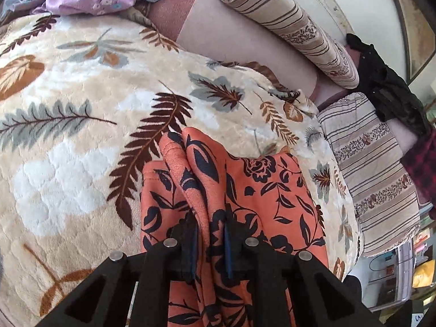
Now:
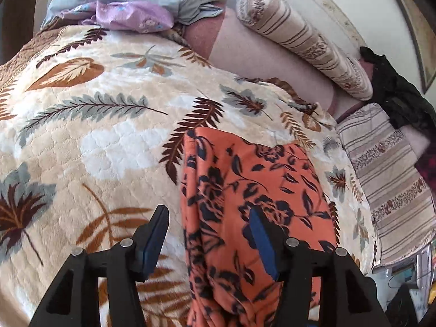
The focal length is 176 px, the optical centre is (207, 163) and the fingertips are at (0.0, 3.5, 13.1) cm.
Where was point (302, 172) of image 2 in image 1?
[297, 191]
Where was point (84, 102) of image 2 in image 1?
[16, 122]
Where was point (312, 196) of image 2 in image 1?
[309, 221]
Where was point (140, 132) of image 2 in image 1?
[80, 158]
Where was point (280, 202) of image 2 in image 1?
[277, 237]
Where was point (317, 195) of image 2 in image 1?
[313, 219]
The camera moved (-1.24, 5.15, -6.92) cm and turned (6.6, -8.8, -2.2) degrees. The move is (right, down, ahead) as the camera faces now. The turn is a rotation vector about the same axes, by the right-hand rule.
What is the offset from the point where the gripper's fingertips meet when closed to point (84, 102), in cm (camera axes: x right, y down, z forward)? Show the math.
Same point in image 1: (16, 122)
Lens distortion: too large to triangulate
Estimated depth: about 21.3 cm
Right of the camera: about -19.4 cm
Down from the camera: about -9.5 cm
From the fingertips = (right, down, depth) - fingertips = (-19.4, -9.5, 21.3) - (0.0, 3.5, 13.1) = (-19.4, -13.0, 8.2) cm
Between the fingers? no
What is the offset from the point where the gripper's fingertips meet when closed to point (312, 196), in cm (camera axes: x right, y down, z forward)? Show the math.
Same point in image 1: (309, 221)
Lens distortion: too large to triangulate
Estimated depth: about 22.1 cm
Right of the camera: about 15.2 cm
Down from the camera: about 4.8 cm
From the fingertips = (right, down, depth) - fingertips = (15.2, 4.8, 22.1) - (0.0, 3.5, 13.1) = (15.2, 1.3, 9.0) cm
Between the fingers? no
